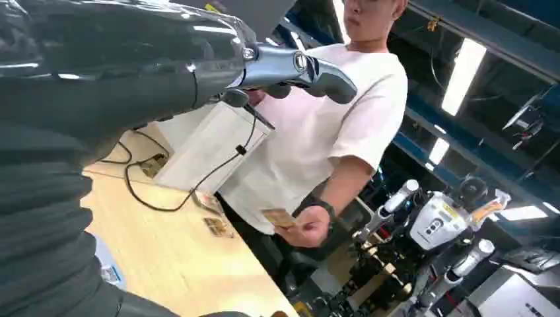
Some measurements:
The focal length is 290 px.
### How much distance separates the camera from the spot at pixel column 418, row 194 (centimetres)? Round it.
The camera is separated from the spot at pixel column 418, row 194 by 216 centimetres.

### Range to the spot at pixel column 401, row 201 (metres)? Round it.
The camera sees the spot at pixel column 401, row 201 at a depth of 2.16 metres.

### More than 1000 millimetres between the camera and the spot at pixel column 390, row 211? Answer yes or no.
Yes

